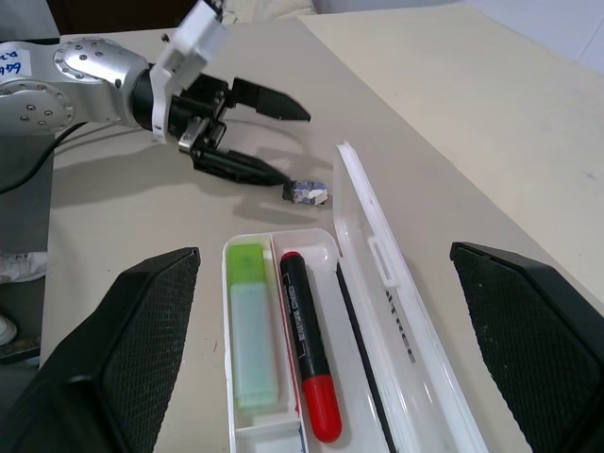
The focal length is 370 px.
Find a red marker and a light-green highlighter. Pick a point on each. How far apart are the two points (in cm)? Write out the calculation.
Red marker: pixel (306, 343), depth ≈ 22.9 cm
Light-green highlighter: pixel (250, 326), depth ≈ 24.1 cm
Difference across the image ≈ 3.7 cm
Depth difference = 24.1 − 22.9 = 1.2 cm
Distance = √(difference across the image² + depth difference²) = √(3.7² + 1.2²) = 3.9 cm
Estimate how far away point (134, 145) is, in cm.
35.2
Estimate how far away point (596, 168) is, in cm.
38.9
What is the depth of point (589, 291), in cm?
28.0
